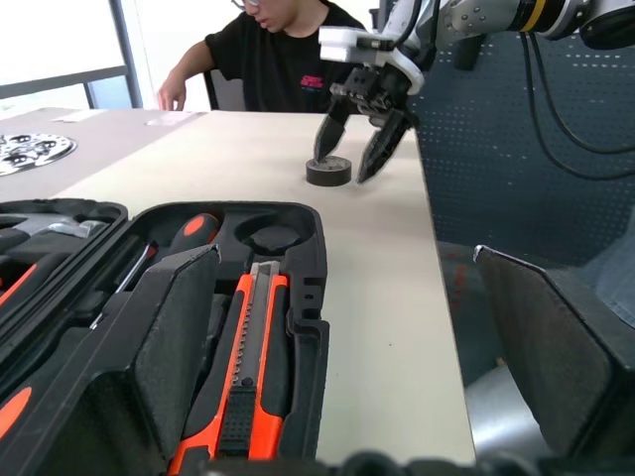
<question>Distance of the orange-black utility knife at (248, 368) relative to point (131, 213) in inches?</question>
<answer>9.3 inches.</answer>
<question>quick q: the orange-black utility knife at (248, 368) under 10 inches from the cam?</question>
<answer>Yes.</answer>
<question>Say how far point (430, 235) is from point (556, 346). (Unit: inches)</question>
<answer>9.6 inches.</answer>
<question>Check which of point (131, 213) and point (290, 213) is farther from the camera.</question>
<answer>Point (131, 213).</answer>
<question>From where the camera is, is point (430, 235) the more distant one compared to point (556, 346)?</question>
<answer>Yes.</answer>
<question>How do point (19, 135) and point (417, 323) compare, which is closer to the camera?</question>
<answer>Point (417, 323).</answer>
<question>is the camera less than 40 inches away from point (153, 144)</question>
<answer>Yes.</answer>
